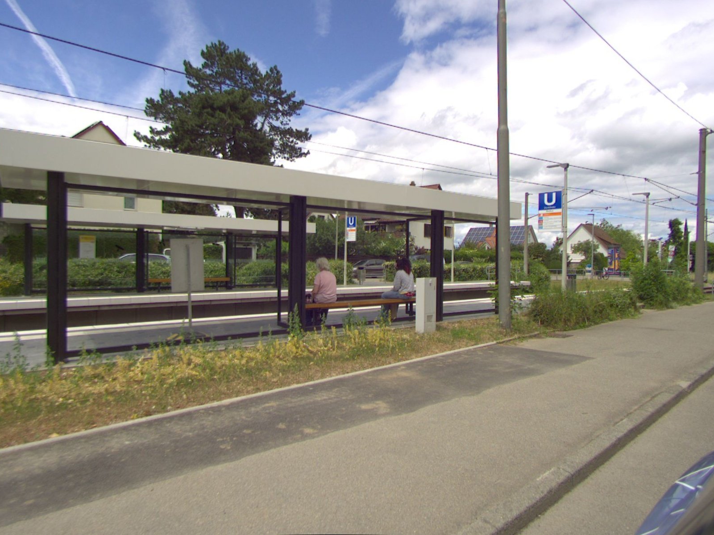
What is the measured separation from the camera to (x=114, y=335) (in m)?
7.21

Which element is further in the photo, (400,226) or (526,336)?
(400,226)

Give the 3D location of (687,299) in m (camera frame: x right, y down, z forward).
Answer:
(13.09, 1.23, 18.35)

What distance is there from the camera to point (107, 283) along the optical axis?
16.6m

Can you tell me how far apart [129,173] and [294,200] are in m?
2.66

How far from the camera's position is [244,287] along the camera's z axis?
64.5 feet

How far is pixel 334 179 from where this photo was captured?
7.83 m

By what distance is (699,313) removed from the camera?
14.0 m

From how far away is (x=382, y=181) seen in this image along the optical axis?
8531 millimetres

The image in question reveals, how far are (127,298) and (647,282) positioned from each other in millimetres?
18385

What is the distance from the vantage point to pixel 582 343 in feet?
27.7

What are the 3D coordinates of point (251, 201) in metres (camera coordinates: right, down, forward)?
(-1.70, -1.03, 7.03)

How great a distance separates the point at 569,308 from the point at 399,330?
501cm

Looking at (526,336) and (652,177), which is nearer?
(526,336)

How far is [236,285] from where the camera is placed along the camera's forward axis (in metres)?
19.5

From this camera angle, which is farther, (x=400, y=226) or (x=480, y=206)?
(x=400, y=226)

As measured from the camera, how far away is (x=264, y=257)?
36182 millimetres

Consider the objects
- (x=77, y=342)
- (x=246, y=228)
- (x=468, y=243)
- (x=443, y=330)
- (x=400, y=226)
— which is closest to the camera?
(x=77, y=342)

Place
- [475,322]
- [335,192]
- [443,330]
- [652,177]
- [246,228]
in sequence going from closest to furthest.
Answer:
1. [335,192]
2. [443,330]
3. [475,322]
4. [246,228]
5. [652,177]

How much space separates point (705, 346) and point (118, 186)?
10.2m

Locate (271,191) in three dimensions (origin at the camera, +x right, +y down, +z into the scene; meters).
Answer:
(-1.39, -1.19, 7.16)

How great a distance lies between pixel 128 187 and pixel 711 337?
1117cm

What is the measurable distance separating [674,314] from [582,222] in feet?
227
